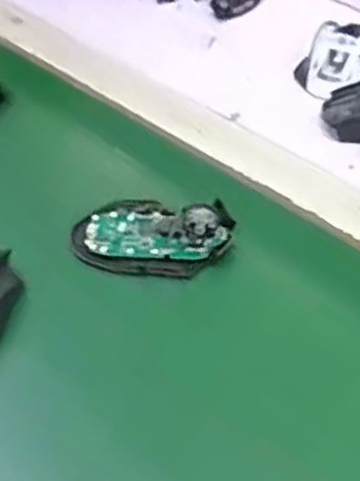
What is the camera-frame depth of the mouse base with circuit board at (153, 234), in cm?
50.9
